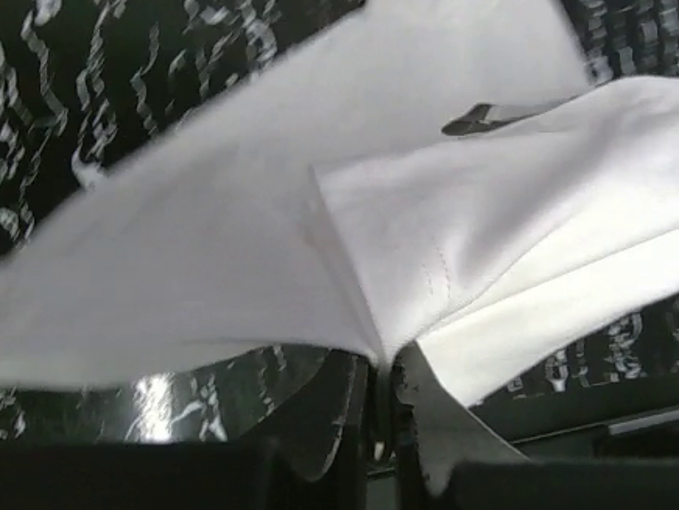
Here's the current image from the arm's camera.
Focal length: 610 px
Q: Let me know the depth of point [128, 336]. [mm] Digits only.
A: 364
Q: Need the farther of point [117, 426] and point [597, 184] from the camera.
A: point [117, 426]
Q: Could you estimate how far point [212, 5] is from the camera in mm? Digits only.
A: 454
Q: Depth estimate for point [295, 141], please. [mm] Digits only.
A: 460
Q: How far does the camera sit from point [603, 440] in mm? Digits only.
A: 589
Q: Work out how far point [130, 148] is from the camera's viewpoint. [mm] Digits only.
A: 411
